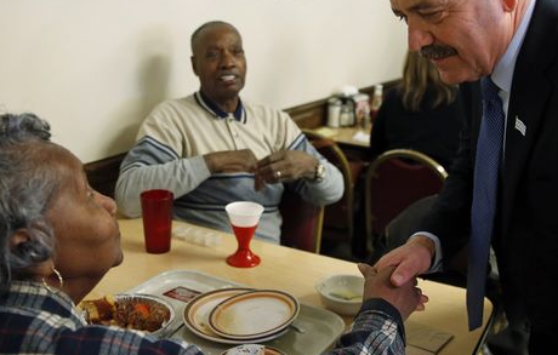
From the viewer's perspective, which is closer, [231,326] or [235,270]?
[231,326]

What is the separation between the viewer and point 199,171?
202cm

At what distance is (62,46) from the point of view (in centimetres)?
200

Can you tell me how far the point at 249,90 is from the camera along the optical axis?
296 cm

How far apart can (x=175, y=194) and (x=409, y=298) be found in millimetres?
1070

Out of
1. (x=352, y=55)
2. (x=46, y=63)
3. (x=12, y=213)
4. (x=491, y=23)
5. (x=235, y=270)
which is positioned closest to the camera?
(x=12, y=213)

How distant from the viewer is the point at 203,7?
2552 millimetres

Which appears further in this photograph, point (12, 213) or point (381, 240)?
point (381, 240)

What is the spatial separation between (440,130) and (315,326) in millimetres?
1627

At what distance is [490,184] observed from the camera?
1257mm

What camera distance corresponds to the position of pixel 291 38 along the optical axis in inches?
127

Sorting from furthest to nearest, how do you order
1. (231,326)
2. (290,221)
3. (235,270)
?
(290,221)
(235,270)
(231,326)

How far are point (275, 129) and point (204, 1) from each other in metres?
0.59

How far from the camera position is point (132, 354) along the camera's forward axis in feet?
2.48

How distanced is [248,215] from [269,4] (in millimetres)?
1649

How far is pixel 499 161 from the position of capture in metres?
1.26

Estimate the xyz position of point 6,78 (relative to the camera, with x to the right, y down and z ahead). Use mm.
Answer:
(-775, -283, 1849)

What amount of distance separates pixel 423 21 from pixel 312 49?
2.40 m

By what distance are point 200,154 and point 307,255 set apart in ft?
2.23

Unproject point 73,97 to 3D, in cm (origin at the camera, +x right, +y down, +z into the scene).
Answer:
(-66, -26, 207)

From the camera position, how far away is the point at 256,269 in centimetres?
163

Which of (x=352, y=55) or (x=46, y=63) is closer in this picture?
(x=46, y=63)

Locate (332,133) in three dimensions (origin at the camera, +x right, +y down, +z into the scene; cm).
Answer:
(29, -24, 346)
